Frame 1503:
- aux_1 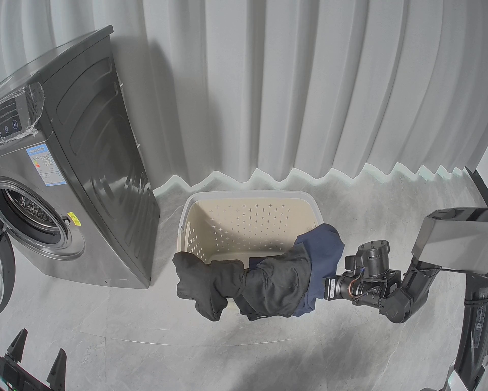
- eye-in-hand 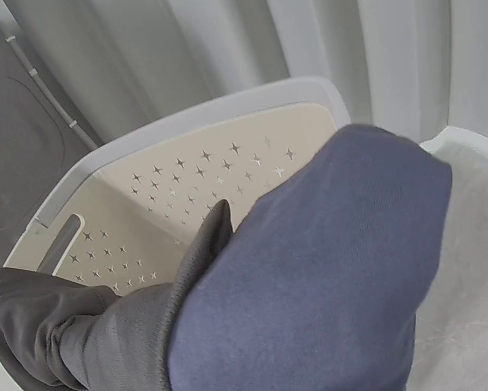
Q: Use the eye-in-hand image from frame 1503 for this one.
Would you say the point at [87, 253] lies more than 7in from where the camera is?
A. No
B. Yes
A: B
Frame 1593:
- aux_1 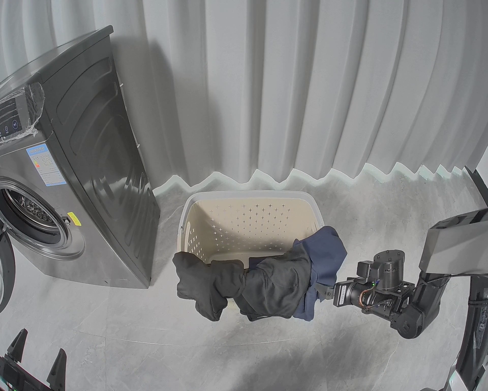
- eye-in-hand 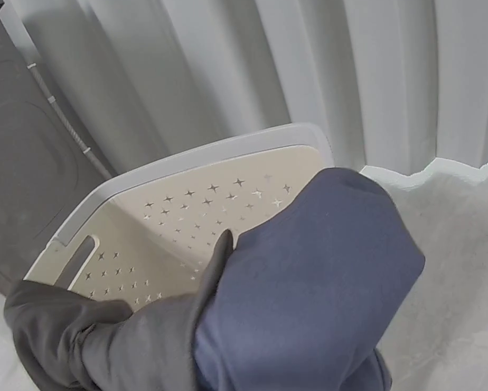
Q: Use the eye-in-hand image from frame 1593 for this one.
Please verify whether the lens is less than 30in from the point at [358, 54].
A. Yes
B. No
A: A
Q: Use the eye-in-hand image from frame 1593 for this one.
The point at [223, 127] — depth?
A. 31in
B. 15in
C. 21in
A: A
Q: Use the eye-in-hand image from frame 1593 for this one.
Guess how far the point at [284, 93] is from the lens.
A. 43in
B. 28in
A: B
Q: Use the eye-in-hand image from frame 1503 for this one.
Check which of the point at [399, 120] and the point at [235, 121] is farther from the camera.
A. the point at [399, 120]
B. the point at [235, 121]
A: A
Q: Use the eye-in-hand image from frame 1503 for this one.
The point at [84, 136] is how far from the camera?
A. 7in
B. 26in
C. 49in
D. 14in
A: B
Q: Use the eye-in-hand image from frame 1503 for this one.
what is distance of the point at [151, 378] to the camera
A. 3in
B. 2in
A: A
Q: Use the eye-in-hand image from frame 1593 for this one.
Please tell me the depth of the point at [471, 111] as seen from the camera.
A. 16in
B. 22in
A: B
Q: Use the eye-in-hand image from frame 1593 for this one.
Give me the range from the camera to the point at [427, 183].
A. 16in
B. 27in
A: B
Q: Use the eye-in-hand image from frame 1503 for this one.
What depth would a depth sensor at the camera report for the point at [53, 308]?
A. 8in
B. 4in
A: A
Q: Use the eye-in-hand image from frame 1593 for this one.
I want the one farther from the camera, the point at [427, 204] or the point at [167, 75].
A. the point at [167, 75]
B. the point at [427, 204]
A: A
